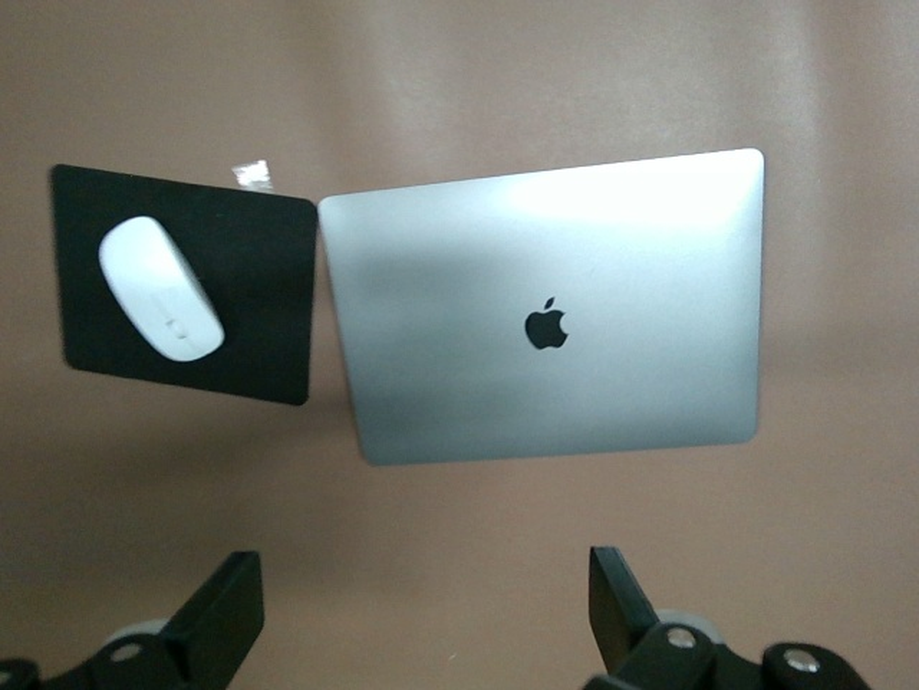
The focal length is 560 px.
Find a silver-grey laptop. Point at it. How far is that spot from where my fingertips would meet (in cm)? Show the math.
Where the fingertips would meet: at (429, 561), depth ≈ 16.4 cm
Silver-grey laptop: at (457, 276), depth ≈ 40.2 cm
Ahead = object depth - fingertip depth = 40.2 - 16.4 = 23.8 cm
Right of the fingertips ≈ 0.6 cm
Down from the fingertips ≈ -11.6 cm
Total distance = √(ahead² + right² + down²) = √(23.8² + 0.6² + (-11.6)²) = 26.5 cm
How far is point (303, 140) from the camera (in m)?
0.390
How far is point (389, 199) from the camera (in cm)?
39.0
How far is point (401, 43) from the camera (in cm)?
36.7
